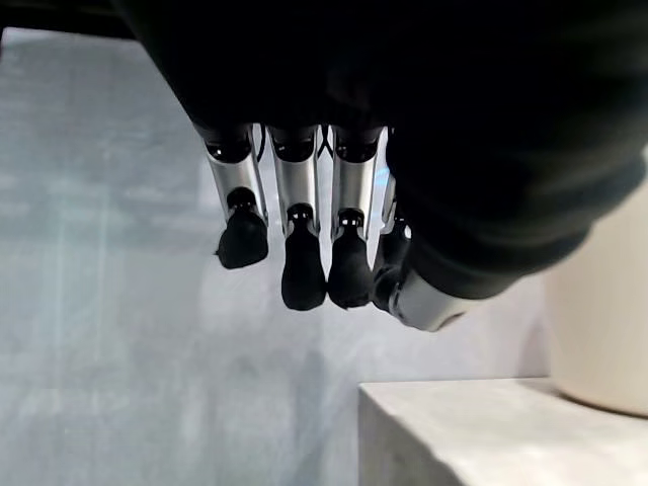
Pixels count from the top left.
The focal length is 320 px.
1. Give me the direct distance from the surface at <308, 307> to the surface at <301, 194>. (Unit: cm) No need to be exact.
4
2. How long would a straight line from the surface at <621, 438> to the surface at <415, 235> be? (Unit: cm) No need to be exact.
12
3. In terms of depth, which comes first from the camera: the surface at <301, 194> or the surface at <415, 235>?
surface at <415, 235>
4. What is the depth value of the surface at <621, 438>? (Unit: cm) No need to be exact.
12
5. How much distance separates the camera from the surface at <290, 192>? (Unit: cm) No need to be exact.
13
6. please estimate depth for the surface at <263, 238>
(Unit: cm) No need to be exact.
12
